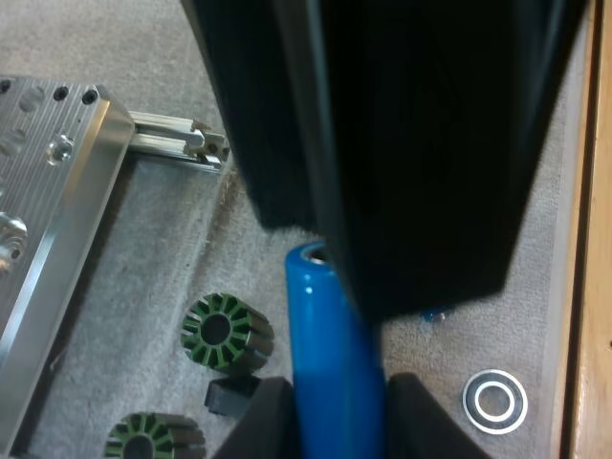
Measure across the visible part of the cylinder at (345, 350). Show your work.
Real size ≈ 1.3 cm
Edge pixels: (292, 355), (375, 348)
Size in the image = √((375 - 292)² + (355 - 348)²) = 83 px
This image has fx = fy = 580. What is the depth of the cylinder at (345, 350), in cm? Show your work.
Depth = focal length × real size / size in the image = 580 × 1.3 / 83 = 9.1 cm
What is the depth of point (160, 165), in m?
0.392
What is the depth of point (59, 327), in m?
0.368
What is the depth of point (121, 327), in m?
0.359
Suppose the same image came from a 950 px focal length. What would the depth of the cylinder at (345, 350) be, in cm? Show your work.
Depth = focal length × real size / size in the image = 950 × 1.3 / 83 = 14.9 cm
